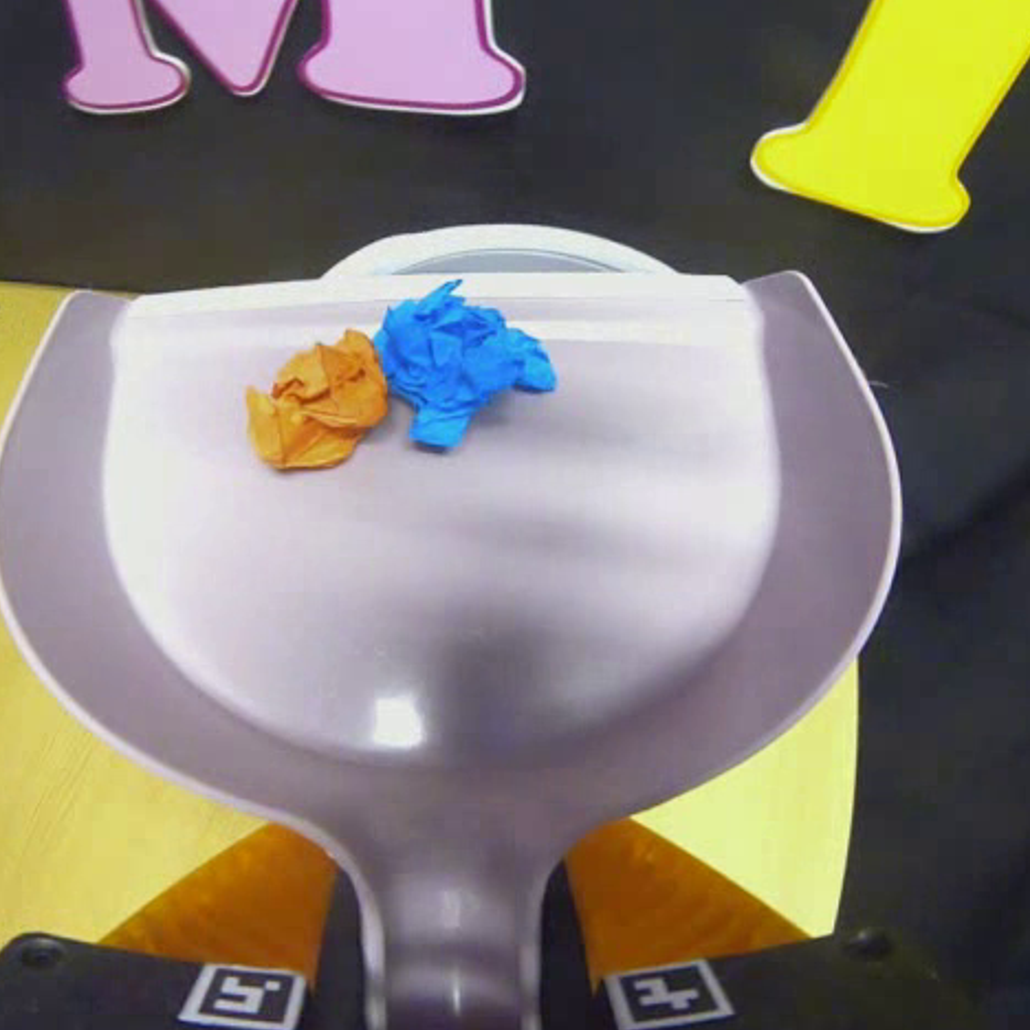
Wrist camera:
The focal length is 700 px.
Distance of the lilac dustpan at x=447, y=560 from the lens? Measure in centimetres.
16.2 cm.

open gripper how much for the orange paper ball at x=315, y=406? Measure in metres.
0.038 m.

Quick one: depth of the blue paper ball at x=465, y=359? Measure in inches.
6.5 in.

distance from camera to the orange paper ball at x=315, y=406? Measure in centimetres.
17.0 cm.

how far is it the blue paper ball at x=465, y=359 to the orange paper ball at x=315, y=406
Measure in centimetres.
3.9 cm.

